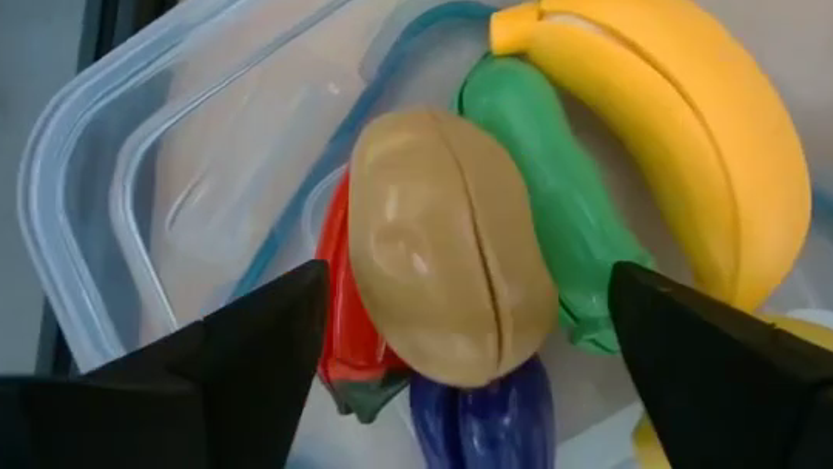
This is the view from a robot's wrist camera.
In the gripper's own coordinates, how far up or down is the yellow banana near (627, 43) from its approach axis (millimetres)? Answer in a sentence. The up/down offset of the yellow banana near (627, 43) from the tool axis, in the gripper's frame, is 49 mm up.
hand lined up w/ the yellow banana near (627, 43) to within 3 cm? no
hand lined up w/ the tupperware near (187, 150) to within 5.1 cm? no
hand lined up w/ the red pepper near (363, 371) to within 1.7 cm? no
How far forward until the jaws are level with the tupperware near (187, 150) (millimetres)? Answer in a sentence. The remaining forward travel before the fingers are even with the tupperware near (187, 150) is 72 mm.
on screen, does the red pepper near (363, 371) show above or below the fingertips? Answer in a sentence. In the frame, the red pepper near (363, 371) is below the fingertips.
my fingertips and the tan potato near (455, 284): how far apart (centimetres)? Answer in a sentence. The gap between the jaw tips and the tan potato near (455, 284) is about 1.3 cm.
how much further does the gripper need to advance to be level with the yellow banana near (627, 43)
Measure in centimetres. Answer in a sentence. Counting only the direction the gripper points, the yellow banana near (627, 43) is ahead of the jaw tips by 2.5 cm.
